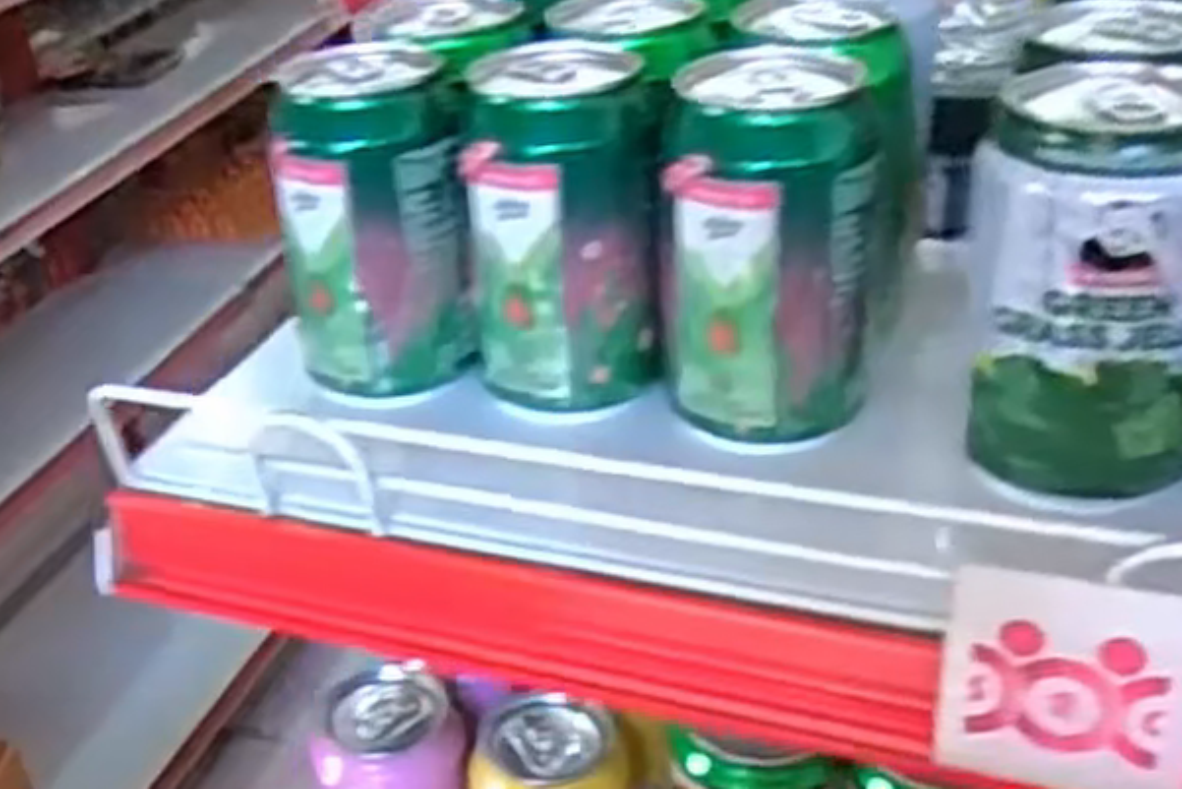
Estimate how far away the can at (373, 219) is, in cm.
47.5
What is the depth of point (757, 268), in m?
0.40
